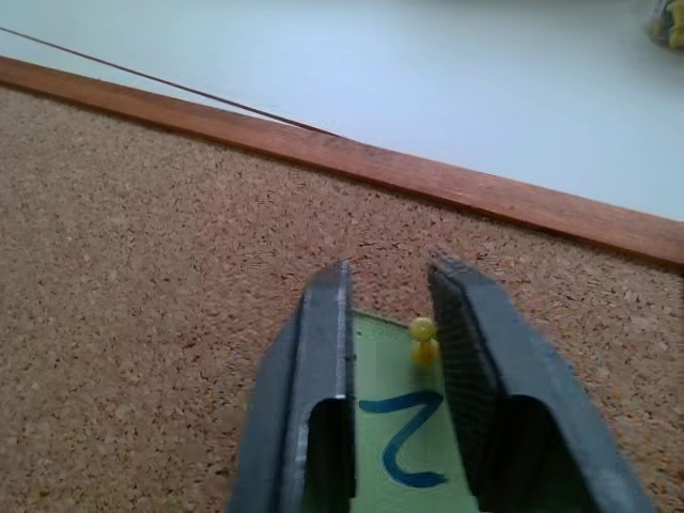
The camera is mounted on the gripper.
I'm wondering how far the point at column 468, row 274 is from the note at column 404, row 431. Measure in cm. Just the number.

3.9

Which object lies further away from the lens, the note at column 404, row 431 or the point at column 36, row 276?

point at column 36, row 276

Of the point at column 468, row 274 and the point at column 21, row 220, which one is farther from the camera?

point at column 21, row 220

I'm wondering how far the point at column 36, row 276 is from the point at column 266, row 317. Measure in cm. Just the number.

7.5

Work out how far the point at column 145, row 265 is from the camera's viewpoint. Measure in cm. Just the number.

12.8

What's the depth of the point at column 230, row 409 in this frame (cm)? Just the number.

10.0

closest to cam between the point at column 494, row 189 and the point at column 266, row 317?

point at column 266, row 317

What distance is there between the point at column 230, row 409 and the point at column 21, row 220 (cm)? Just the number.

10.6

